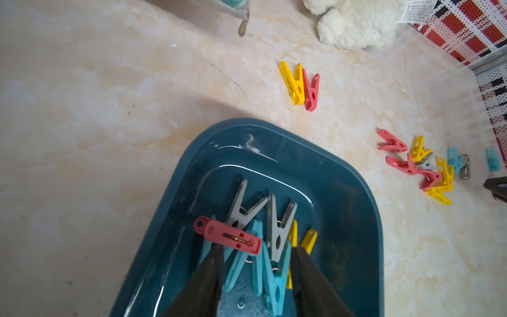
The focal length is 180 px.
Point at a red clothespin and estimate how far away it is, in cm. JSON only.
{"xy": [220, 233], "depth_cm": 12.4}
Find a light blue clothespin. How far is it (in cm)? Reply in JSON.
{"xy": [252, 228], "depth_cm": 15.7}
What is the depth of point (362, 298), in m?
0.137
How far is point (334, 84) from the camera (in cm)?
27.1
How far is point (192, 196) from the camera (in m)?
0.151
